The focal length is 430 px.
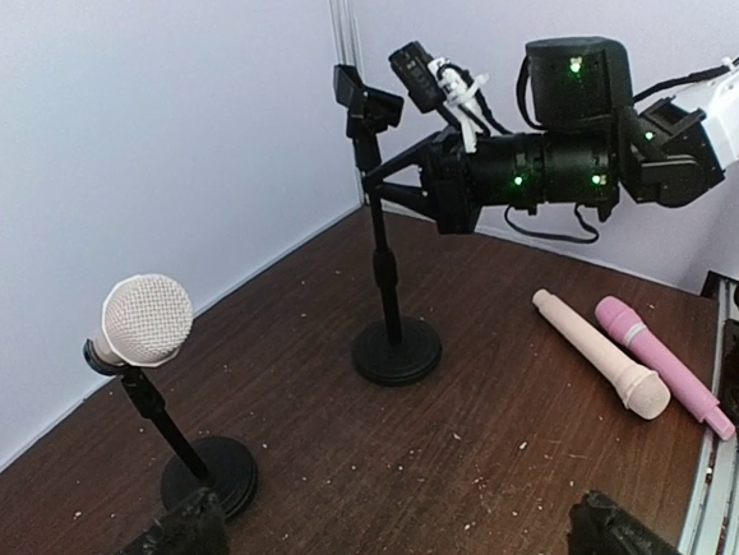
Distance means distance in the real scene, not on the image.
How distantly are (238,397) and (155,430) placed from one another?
119 millimetres

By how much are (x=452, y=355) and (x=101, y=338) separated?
388 millimetres

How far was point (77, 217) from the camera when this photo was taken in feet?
1.642

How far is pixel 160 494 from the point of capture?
39.2cm

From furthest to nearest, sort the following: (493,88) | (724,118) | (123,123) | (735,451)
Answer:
(493,88) → (123,123) → (735,451) → (724,118)

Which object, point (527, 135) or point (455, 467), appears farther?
point (455, 467)

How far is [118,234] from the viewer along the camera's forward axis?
55.5 centimetres

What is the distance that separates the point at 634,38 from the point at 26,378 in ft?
3.247

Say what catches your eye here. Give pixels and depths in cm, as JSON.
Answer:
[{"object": "empty black clip", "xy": [364, 106], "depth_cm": 32.6}]

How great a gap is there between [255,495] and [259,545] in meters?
0.057

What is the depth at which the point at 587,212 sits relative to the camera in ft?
2.149

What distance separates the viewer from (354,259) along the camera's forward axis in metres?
0.730

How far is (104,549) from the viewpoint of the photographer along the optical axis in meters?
0.333

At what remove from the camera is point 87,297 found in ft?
1.756

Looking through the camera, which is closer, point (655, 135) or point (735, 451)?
point (655, 135)

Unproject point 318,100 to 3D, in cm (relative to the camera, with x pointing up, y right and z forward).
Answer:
(34.2, -10.1, 78.1)

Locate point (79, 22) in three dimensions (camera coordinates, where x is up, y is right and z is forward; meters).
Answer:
(0.344, -0.391, 0.420)

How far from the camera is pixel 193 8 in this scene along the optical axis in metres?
0.537
